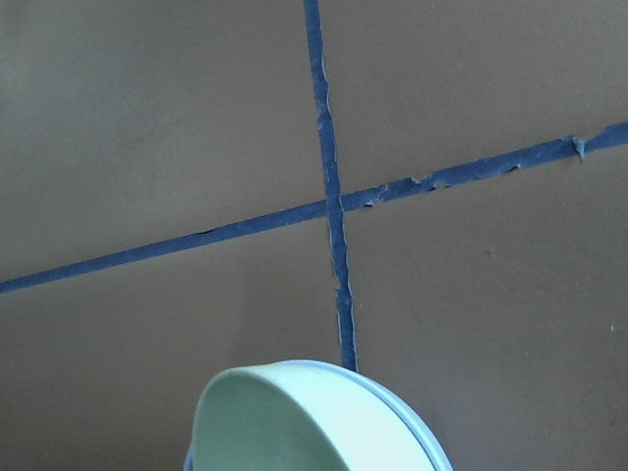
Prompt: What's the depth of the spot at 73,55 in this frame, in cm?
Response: I'd estimate 45.8 cm.

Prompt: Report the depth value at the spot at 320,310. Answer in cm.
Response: Roughly 29.6 cm from the viewpoint.

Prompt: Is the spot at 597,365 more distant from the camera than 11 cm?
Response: Yes

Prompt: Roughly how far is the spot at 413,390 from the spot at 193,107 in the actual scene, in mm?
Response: Best guess: 245 mm.

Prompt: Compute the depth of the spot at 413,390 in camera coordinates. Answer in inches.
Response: The spot at 413,390 sits about 10.4 in away.

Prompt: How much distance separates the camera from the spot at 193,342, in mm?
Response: Depth: 339 mm.

